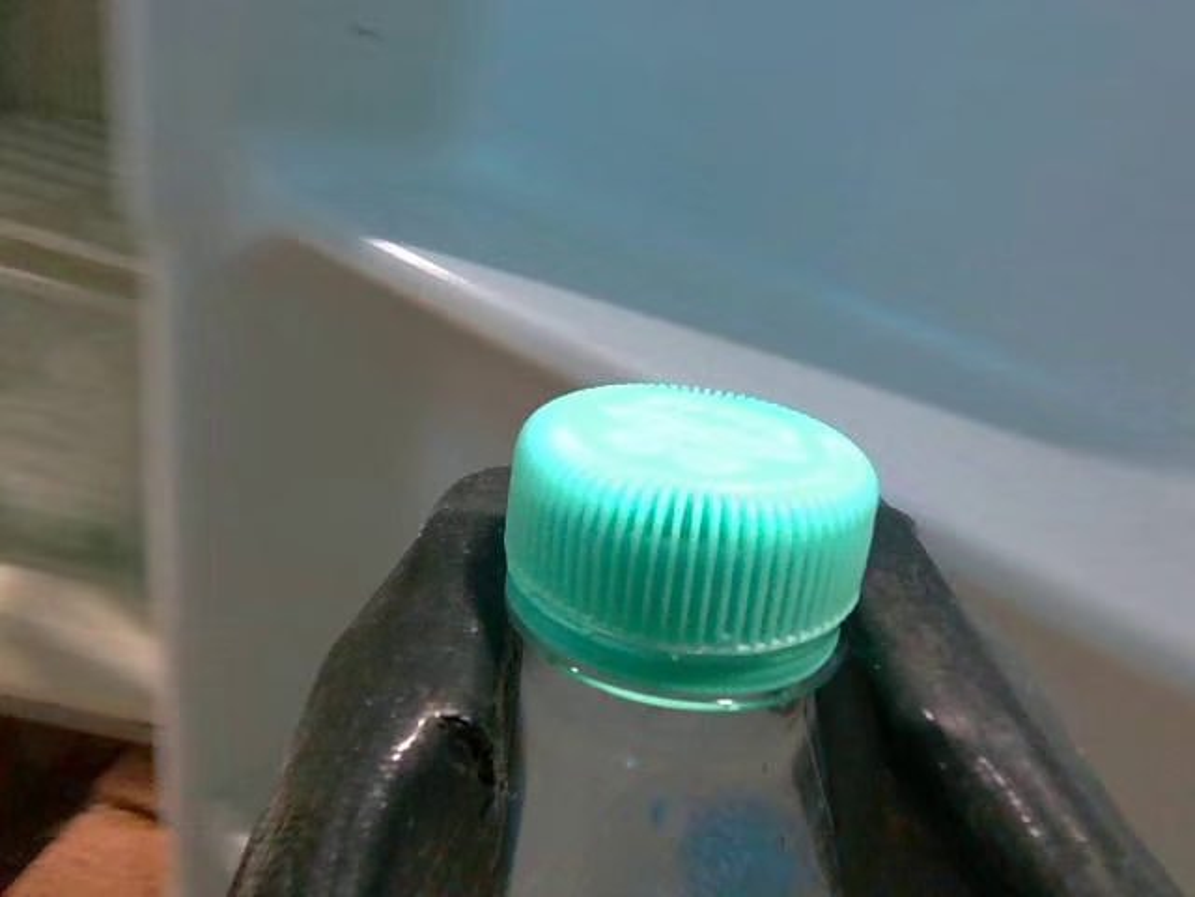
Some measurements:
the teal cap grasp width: 0.031 meters
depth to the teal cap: 0.058 meters
